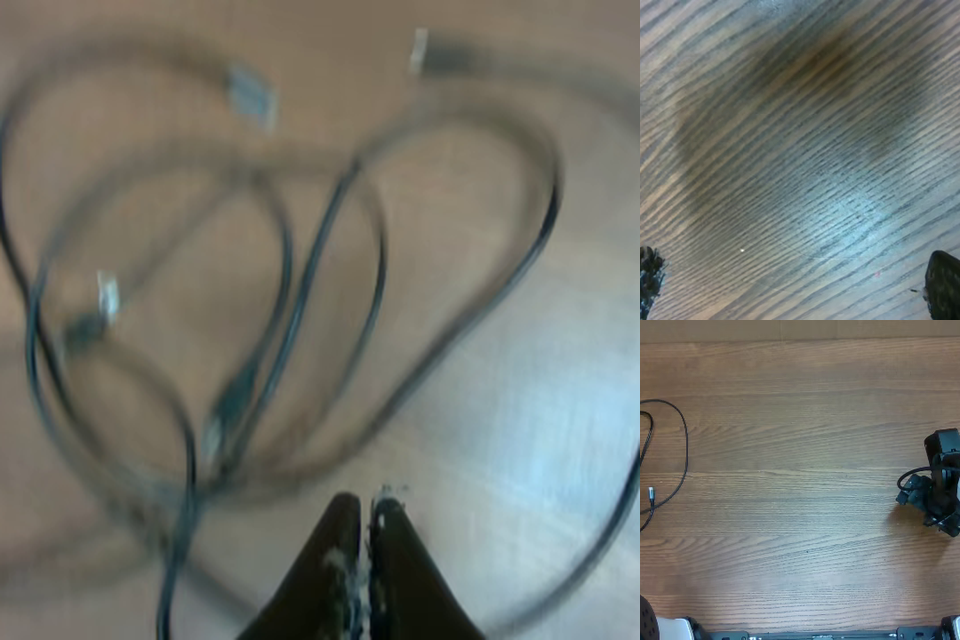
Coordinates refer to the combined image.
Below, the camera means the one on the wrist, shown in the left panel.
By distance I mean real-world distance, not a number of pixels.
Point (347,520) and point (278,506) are 21 centimetres apart.
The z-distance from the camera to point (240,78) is 32 centimetres.
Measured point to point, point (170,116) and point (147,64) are 4 centimetres apart.
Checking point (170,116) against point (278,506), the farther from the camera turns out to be point (170,116).
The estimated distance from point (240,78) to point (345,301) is 14 centimetres.
